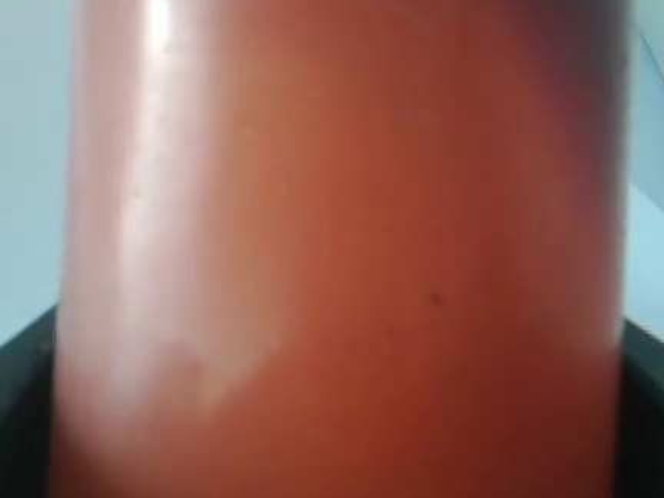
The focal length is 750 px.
Length of the straight line joining the orange-red squeeze bottle at (337, 225) and the point at (355, 417), in inches? Return JSON.

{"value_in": 0.7}

dist the point at (377, 108) to the point at (438, 337), in inches? Return JSON.

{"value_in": 0.9}

What's the range from the camera to the orange-red squeeze bottle at (337, 225), in inches? Return JSON.

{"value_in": 2.8}

